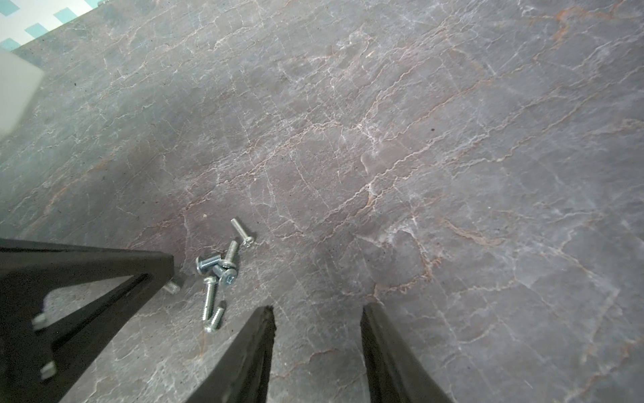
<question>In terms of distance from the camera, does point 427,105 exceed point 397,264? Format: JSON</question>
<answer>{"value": true}</answer>
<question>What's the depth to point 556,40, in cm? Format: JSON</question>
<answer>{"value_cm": 15}</answer>
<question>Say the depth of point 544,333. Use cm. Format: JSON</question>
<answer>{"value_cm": 10}</answer>
